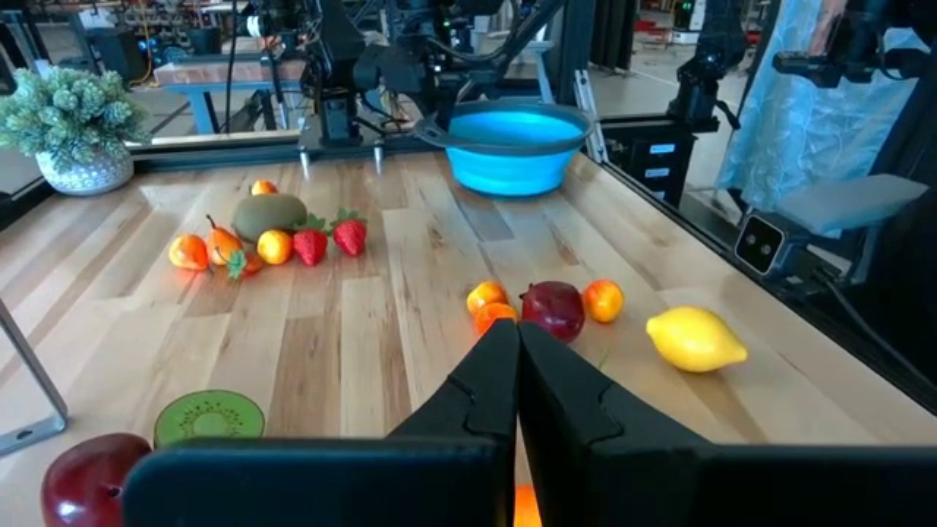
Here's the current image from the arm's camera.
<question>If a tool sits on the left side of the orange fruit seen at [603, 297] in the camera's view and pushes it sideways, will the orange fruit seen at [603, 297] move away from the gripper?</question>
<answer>Yes</answer>
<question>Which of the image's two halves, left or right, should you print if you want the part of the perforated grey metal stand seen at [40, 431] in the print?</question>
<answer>Left</answer>
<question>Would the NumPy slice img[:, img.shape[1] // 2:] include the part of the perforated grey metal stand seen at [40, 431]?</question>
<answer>No</answer>
